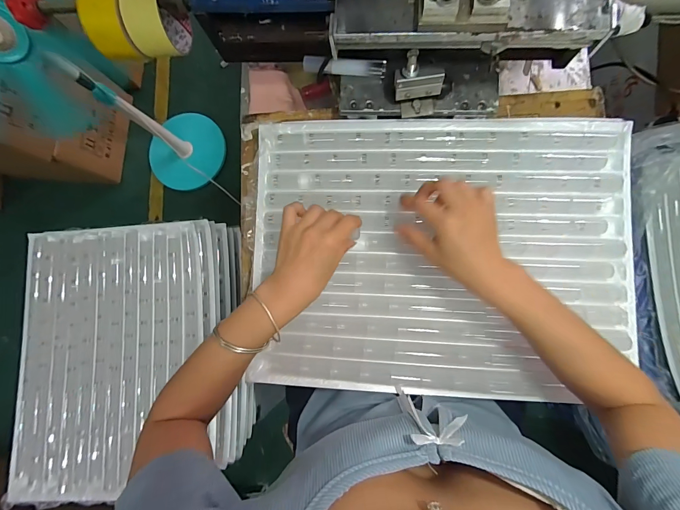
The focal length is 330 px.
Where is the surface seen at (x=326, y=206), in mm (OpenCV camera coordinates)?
(-17, -62, 421)

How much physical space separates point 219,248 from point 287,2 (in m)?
0.432

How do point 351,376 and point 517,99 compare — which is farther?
point 517,99

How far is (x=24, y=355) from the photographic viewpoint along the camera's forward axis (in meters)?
0.580

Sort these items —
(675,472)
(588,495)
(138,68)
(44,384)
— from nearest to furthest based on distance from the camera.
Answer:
1. (588,495)
2. (675,472)
3. (44,384)
4. (138,68)

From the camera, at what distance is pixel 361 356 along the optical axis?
402 mm

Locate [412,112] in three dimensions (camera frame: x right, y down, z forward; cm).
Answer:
(9.2, -18.1, 41.4)

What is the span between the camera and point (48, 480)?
547 millimetres

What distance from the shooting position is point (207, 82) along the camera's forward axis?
1187 mm

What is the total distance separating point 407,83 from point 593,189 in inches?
10.05

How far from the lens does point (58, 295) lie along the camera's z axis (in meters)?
0.586

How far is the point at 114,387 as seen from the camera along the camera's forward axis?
1.838 ft

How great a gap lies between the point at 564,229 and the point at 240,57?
46.6 centimetres

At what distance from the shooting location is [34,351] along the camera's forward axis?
22.69 inches

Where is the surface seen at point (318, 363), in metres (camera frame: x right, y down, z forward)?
(-0.026, 0.136, 0.407)

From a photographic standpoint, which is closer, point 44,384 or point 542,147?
point 542,147

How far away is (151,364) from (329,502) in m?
0.487

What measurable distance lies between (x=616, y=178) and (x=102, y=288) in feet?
2.608

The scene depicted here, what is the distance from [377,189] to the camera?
0.417 m

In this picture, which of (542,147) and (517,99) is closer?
(542,147)

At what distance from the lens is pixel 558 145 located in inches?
15.64

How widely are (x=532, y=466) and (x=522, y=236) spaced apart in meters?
0.266

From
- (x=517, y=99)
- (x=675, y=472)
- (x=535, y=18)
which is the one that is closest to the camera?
(x=675, y=472)
